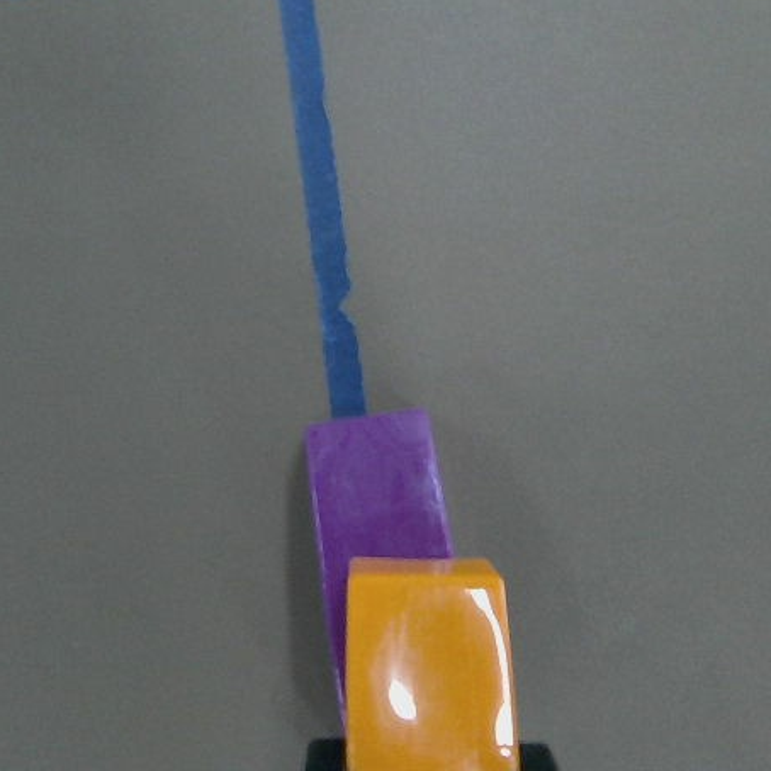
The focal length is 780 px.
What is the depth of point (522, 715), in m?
0.210
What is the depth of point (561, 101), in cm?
22.2
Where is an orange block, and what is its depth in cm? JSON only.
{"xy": [428, 678], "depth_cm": 14.9}
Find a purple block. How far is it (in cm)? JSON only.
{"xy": [376, 489], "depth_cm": 20.0}
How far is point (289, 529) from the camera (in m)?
0.211
